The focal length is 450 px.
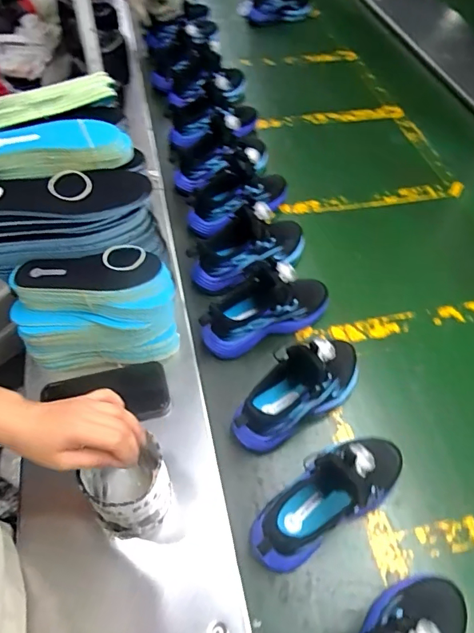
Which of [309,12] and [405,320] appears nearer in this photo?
[405,320]

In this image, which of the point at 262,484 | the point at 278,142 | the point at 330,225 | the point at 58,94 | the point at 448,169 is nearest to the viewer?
the point at 262,484

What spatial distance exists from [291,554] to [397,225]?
629mm

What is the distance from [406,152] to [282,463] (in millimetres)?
768

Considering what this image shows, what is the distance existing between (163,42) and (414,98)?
2.387 feet

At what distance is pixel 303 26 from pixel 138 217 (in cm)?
110.8

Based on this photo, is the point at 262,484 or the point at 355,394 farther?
the point at 355,394

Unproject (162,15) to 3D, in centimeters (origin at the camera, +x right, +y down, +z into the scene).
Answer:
(-19.7, -78.7, 117.4)

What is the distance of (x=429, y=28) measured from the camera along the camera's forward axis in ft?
4.59

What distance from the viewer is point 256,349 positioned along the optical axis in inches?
27.11

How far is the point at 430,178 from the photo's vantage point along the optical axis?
97.5 centimetres

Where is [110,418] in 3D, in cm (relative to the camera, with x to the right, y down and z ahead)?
(-11.9, 9.5, 42.1)

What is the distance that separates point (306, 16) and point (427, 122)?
48.0 centimetres

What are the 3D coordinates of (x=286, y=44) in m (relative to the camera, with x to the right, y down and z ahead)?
(0.147, -0.815, 1.347)

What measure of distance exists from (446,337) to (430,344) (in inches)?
1.40

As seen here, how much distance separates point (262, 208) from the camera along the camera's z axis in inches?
27.31

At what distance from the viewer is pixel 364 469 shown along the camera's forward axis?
47.6 cm

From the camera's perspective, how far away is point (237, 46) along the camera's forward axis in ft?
4.55

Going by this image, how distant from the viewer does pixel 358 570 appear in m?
0.52

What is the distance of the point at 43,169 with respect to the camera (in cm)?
57.0

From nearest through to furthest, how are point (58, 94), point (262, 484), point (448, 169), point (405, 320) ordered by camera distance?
point (262, 484)
point (58, 94)
point (405, 320)
point (448, 169)

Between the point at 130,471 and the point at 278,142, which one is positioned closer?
the point at 130,471

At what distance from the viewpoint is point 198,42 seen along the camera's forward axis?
108.2 cm
